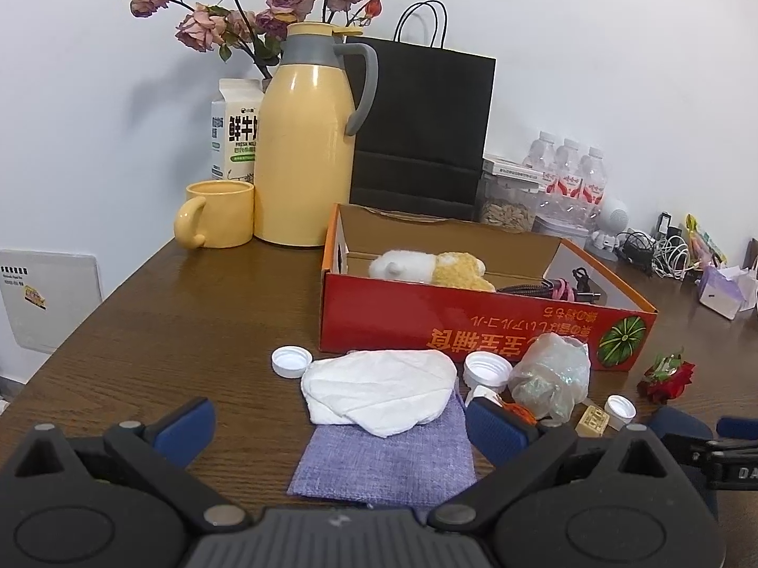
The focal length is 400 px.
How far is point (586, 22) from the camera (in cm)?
54.7
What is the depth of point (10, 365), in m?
0.98
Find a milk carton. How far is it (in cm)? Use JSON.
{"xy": [236, 109], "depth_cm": 51.9}
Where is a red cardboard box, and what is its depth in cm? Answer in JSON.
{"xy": [362, 314], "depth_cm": 29.7}
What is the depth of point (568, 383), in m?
0.23
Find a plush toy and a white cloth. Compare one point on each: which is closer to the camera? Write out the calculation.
Plush toy: at (462, 271), depth ≈ 35.9 cm
White cloth: at (385, 392), depth ≈ 25.3 cm
Depths: 25.3 < 35.9
Answer: white cloth
